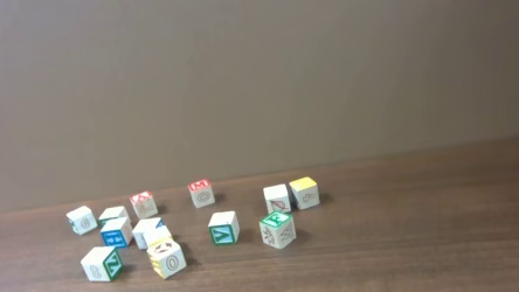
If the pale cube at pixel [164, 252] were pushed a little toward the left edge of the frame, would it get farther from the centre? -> Yes.
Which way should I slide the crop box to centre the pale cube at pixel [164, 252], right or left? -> Left.
